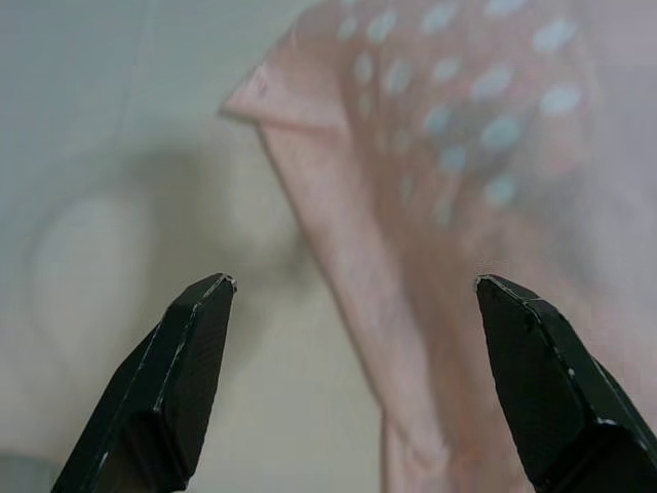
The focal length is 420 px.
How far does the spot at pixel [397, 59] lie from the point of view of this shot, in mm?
Around 215 millimetres.
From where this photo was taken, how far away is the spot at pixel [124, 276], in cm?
Close to 23.7 centimetres.
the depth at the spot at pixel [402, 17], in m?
Maybe 0.213 metres.
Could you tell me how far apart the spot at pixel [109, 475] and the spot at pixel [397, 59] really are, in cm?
Just about 21.2 centimetres.
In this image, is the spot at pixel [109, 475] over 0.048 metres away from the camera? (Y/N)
Y
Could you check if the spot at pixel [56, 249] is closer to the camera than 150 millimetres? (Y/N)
N
